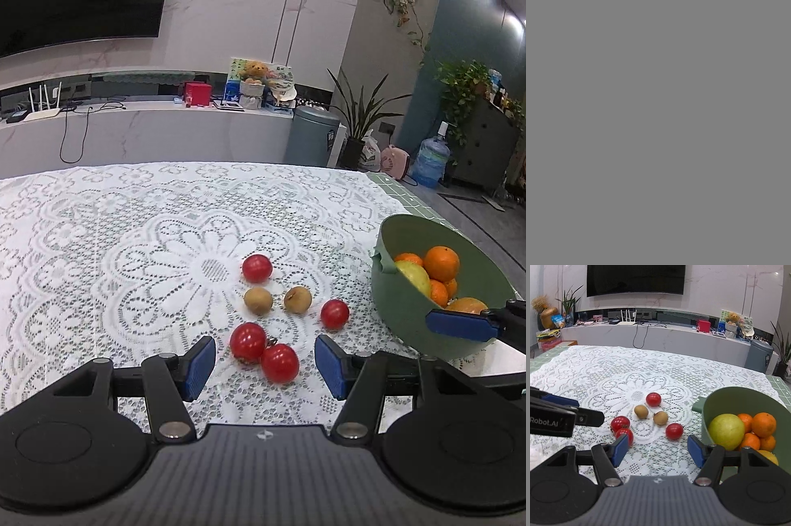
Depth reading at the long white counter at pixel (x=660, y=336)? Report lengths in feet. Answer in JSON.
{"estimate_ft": 5.1}
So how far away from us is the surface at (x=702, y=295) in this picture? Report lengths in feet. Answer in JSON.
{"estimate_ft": 4.7}
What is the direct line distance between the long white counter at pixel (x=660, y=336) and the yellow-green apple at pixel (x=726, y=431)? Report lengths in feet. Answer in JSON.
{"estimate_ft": 5.0}
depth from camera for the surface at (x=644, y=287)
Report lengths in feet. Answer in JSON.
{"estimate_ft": 4.7}
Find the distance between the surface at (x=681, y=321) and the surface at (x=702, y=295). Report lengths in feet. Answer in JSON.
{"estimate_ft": 1.4}
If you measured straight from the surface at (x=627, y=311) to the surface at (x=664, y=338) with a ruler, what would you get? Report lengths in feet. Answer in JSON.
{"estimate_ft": 2.0}
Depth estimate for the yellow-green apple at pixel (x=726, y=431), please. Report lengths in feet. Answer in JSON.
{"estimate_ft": 0.7}
